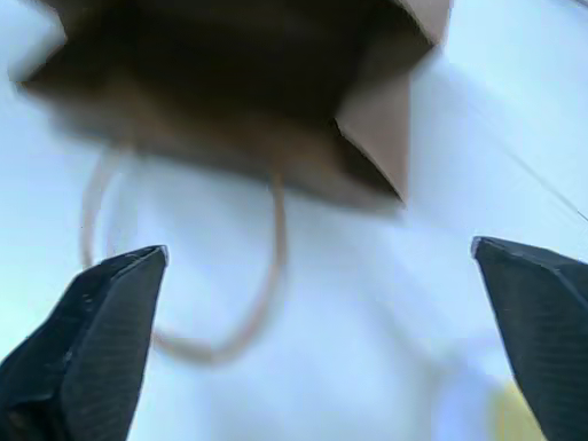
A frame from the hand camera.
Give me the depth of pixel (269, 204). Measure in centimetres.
21.1 centimetres
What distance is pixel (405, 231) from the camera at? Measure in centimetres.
21.6 centimetres
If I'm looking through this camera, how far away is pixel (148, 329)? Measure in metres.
0.090 metres
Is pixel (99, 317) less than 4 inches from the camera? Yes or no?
yes
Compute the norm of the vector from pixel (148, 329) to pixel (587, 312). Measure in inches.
3.0 inches
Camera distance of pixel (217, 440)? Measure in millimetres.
149 millimetres
